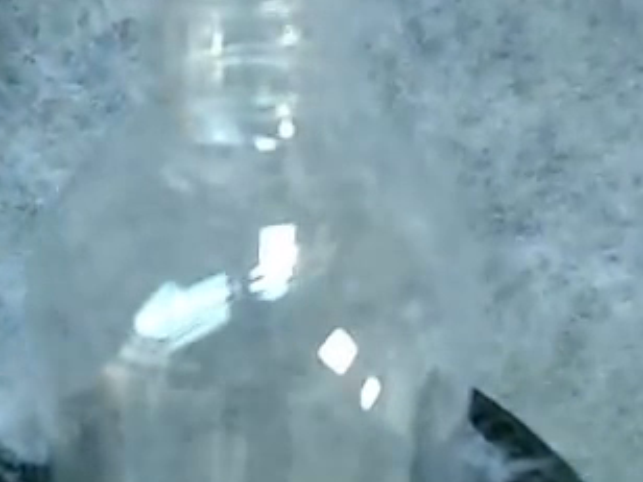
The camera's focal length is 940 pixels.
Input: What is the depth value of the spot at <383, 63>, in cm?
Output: 12.1 centimeters
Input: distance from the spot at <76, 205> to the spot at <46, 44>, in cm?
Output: 2.4 centimeters
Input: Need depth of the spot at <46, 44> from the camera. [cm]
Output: 11.4 centimeters
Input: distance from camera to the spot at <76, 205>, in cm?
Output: 12.8 centimeters
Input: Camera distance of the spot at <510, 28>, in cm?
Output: 11.8 centimeters
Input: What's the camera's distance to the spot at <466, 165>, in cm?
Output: 12.5 centimeters
